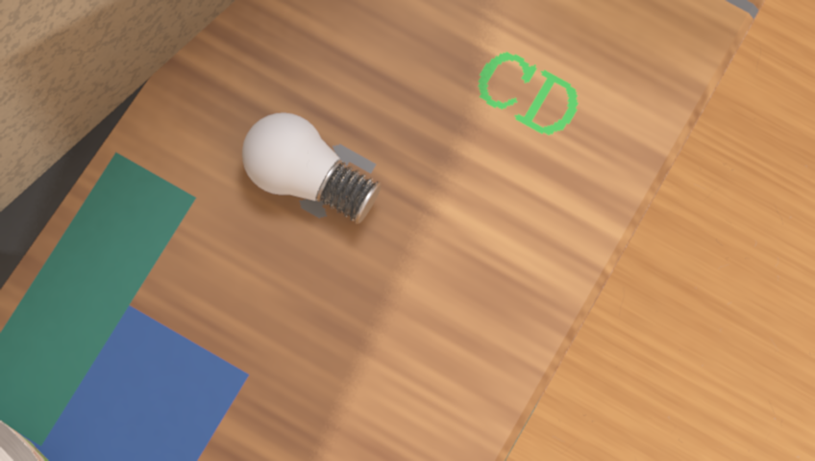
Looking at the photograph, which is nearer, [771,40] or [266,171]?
[266,171]

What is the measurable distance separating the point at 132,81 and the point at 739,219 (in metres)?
0.909

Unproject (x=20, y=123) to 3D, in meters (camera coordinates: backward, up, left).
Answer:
(-0.435, 0.025, 0.089)

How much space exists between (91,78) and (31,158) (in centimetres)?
2.7

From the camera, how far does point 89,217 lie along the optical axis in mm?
469

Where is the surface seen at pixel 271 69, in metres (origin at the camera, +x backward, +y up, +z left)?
(-0.479, 0.041, 0.035)

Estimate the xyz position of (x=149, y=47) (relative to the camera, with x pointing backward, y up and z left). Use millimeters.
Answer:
(-462, 45, 63)

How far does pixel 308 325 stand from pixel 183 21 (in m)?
0.081

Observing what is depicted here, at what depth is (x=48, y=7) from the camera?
39.8 centimetres

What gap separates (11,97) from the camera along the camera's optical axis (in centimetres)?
42.0

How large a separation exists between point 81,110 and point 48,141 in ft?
0.036

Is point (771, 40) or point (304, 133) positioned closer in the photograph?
point (304, 133)

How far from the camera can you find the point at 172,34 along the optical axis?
46.7 cm

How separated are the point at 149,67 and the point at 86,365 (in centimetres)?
7.6

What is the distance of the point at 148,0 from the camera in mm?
438

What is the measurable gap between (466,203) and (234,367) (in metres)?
0.071

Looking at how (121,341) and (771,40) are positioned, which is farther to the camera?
(771,40)

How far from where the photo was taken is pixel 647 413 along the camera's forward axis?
1294 millimetres

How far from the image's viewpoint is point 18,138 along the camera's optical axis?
44.2 cm

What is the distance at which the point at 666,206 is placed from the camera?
132.9cm

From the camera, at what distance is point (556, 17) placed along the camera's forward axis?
0.482 metres
